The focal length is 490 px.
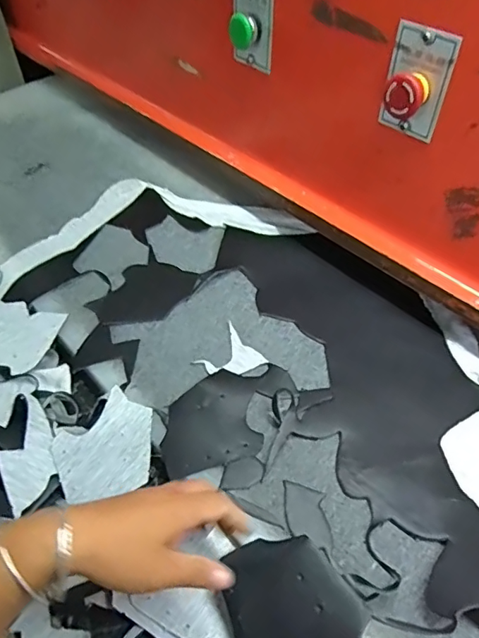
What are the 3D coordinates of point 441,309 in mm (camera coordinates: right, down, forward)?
(244, -10, 604)

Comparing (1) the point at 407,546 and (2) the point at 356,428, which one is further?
(2) the point at 356,428

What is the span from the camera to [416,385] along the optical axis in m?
0.535

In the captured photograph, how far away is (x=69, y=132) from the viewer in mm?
882

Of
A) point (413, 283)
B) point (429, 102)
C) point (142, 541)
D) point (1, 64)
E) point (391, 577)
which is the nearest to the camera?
point (142, 541)

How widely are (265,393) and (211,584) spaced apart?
22.9 cm

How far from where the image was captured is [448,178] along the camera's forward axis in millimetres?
498

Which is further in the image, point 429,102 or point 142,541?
point 429,102

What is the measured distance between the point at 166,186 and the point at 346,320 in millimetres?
363

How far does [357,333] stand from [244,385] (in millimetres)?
153

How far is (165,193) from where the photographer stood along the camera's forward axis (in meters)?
0.760

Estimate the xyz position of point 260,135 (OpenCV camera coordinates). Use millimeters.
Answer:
(29, -255, 708)

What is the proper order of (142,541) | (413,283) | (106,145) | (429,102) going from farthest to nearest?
(106,145) → (413,283) → (429,102) → (142,541)

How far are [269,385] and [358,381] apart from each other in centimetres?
9.7

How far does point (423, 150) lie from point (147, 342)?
356 millimetres

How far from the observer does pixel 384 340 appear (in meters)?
0.581

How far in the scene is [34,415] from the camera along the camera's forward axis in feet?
1.604

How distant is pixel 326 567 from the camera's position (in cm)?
38.7

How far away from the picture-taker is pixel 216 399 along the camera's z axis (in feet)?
1.718

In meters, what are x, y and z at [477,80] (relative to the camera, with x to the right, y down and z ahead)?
(0.198, -0.197, 0.431)

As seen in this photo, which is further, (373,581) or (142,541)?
(373,581)

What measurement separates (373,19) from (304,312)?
0.990 ft

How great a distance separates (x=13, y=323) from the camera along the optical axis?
60.1 centimetres
